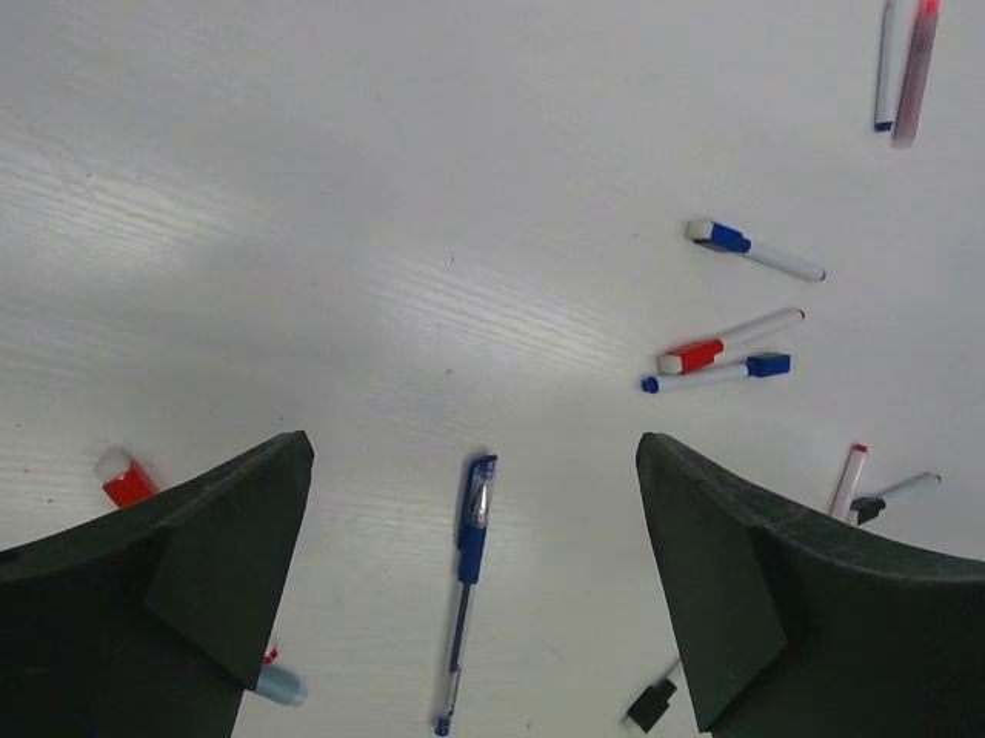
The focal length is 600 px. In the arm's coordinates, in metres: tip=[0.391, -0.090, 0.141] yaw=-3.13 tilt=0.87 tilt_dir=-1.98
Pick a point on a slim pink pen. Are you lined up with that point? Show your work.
Slim pink pen: at (925, 29)
Where the gripper would land, going straight down: (358, 383)
Gap right in the picture ≈ 0.365 m
Gap up in the picture ≈ 0.206 m
Picture right, in the arm's axes = (cos(yaw), sin(yaw)) = (cos(-3.13), sin(-3.13)) = (-1.000, -0.012)
Picture up, in the arm's axes = (-sin(yaw), cos(yaw)) = (0.012, -1.000)
Move = gap right × picture right + gap up × picture up = 0.365 × (-1.000, -0.012) + 0.206 × (0.012, -1.000) = (-0.363, -0.210) m
Target = tip + move = (0.391, -0.090) + (-0.363, -0.210) = (0.028, -0.300) m
Distance to move = √((-0.363)² + (-0.210)²) = 0.419 m
Lined up (within 0.02 m)? 0.419 ≥ 0.02, so no
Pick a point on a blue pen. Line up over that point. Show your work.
Blue pen: at (473, 523)
Where the gripper would land, going straight down: (358, 383)
Gap right in the picture ≈ 0.053 m
Gap up in the picture ≈ -0.073 m
Picture right, in the arm's axes = (cos(yaw), sin(yaw)) = (cos(-3.13), sin(-3.13)) = (-1.000, -0.012)
Picture up, in the arm's axes = (-sin(yaw), cos(yaw)) = (0.012, -1.000)
Move = gap right × picture right + gap up × picture up = 0.053 × (-1.000, -0.012) + (-0.073) × (0.012, -1.000) = (-0.054, 0.072) m
Target = tip + move = (0.391, -0.090) + (-0.054, 0.072) = (0.337, -0.018) m
Distance to move = √((-0.054)² + 0.072²) = 0.090 m
Lined up before the move (within 0.02 m)? 0.090 ≥ 0.02, so no
